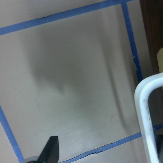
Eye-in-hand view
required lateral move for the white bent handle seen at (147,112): Right
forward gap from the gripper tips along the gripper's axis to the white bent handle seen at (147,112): 0.01 m
